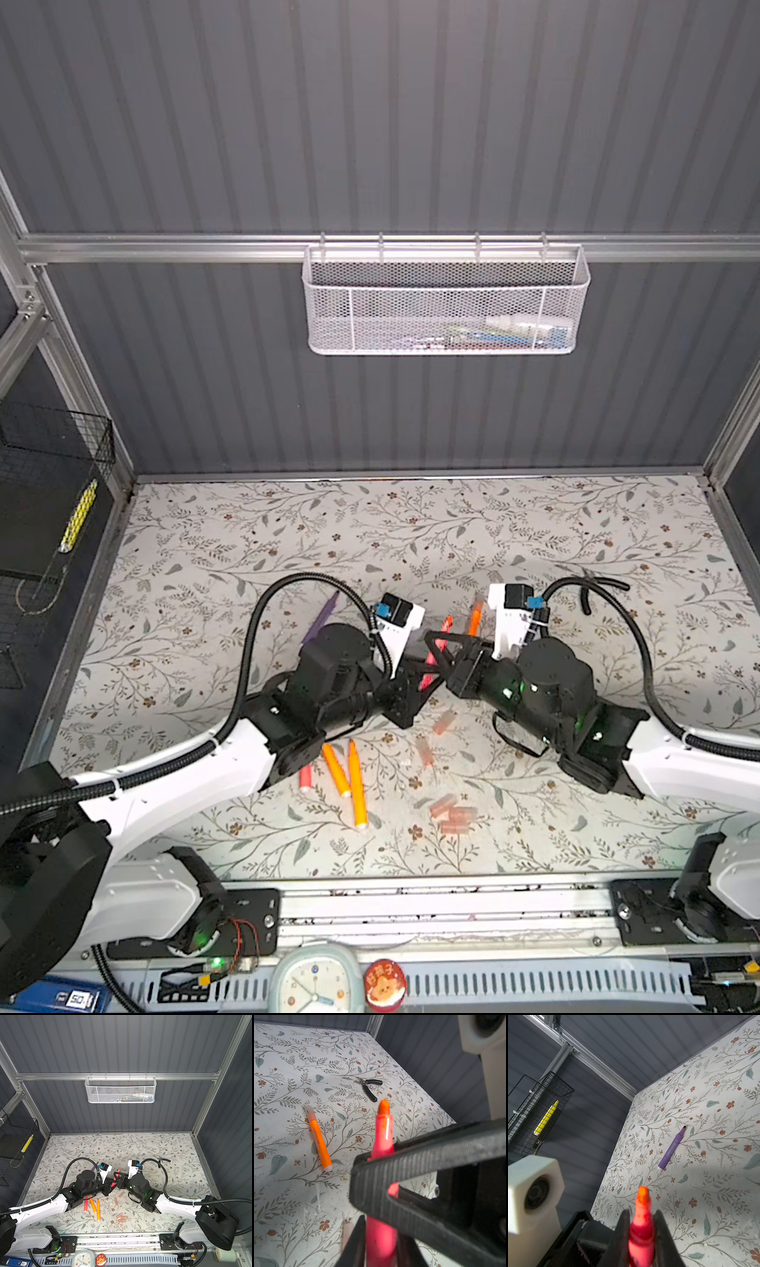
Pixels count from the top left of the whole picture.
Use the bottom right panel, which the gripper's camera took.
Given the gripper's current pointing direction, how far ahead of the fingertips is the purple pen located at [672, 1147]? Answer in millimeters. Roughly 246 millimeters.
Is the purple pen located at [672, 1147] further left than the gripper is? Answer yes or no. No.
